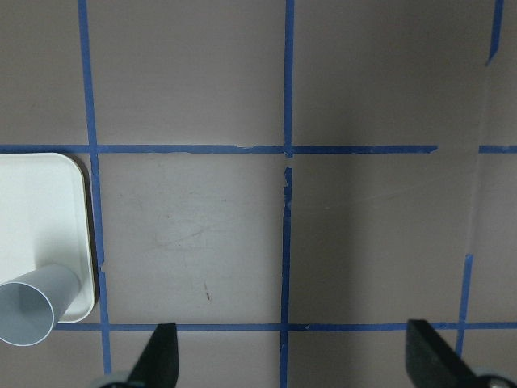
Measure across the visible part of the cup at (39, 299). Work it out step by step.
Physical span ≈ 8.3 cm
Edge pixels: (39, 268), (39, 341)
Apparent span = 341 - 268 = 73 px
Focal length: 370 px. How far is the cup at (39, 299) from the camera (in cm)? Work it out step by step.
Depth = focal length × physical span / apparent span = 370 × 8.3 / 73 = 42.1 cm
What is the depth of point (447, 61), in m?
0.447
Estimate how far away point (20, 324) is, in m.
0.438
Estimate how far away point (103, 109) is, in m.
0.453
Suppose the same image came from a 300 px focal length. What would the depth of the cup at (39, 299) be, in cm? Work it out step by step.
Depth = focal length × physical span / apparent span = 300 × 8.3 / 73 = 34.1 cm
